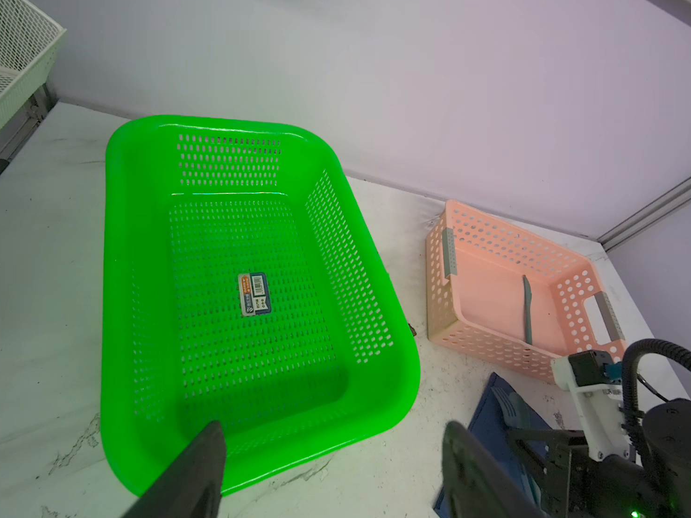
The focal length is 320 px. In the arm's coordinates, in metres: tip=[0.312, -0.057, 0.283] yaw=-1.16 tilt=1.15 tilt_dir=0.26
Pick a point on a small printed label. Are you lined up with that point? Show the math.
Small printed label: at (253, 281)
Spot straight below the gripper: (242, 497)
Offset right in the image: about -0.023 m, ignoring height (the point only appears right of the landing spot because of the viewpoint)
Offset up in the image: about 0.211 m
Image right, in the arm's axes = (cos(yaw), sin(yaw)) = (cos(-1.16), sin(-1.16)) = (0.399, -0.917)
Image up, in the arm's axes = (-sin(yaw), cos(yaw)) = (0.917, 0.399)
Move = offset right * image right + offset up * image up = -0.023 * (0.399, -0.917) + 0.211 * (0.917, 0.399) = (0.184, 0.105) m
Goal = tip + move = (0.312, -0.057) + (0.184, 0.105) = (0.496, 0.048) m
Distance to move = sqrt(0.184^2 + 0.105^2) = 0.212 m
Lined up (within 0.02 m)? 0.212 >= 0.02, so no
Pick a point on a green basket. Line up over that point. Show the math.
Green basket: at (231, 199)
Spot straight below the gripper: (242, 497)
Offset right in the image: about -0.073 m
Offset up in the image: about 0.329 m
Image right, in the arm's axes = (cos(yaw), sin(yaw)) = (cos(-1.16), sin(-1.16)) = (0.399, -0.917)
Image up, in the arm's axes = (-sin(yaw), cos(yaw)) = (0.917, 0.399)
Move = offset right * image right + offset up * image up = -0.073 * (0.399, -0.917) + 0.329 * (0.917, 0.399) = (0.273, 0.198) m
Goal = tip + move = (0.312, -0.057) + (0.273, 0.198) = (0.585, 0.141) m
Distance to move = sqrt(0.273^2 + 0.198^2) = 0.337 m
Lined up before moving (within 0.02 m)? 0.337 >= 0.02, so no
